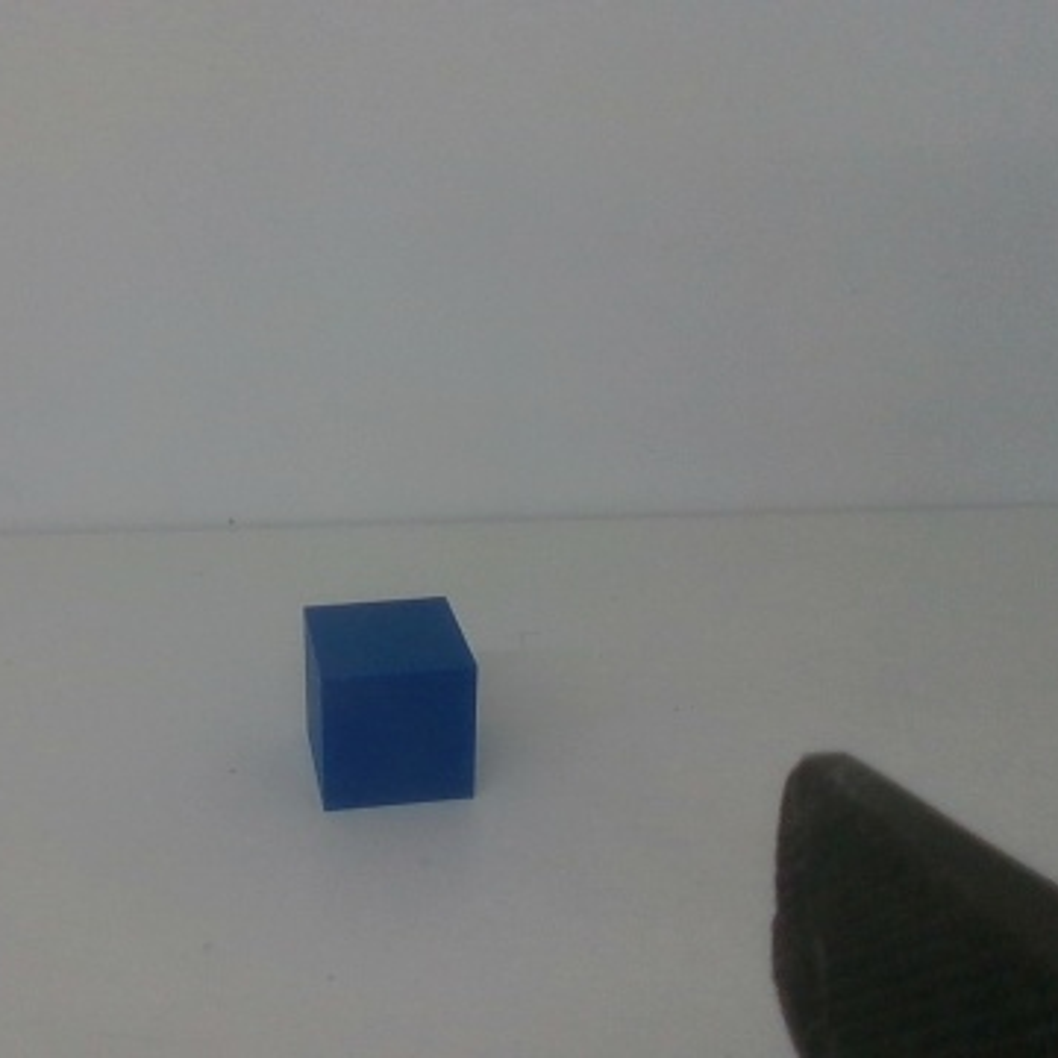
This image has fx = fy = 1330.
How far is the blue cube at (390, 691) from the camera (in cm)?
47.3
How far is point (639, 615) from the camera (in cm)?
57.8
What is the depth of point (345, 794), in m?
0.455
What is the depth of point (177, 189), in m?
0.597
